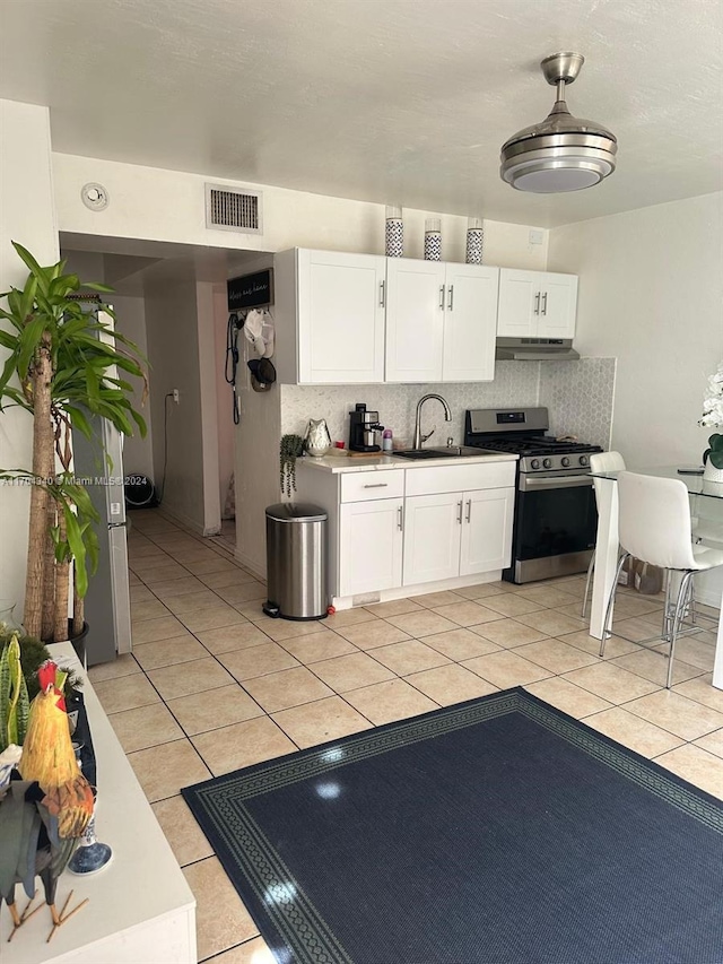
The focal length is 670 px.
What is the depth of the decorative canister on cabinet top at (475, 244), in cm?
455.5
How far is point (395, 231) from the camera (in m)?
4.22
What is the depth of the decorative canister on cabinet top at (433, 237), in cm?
435.9
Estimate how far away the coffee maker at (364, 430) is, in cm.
448.4
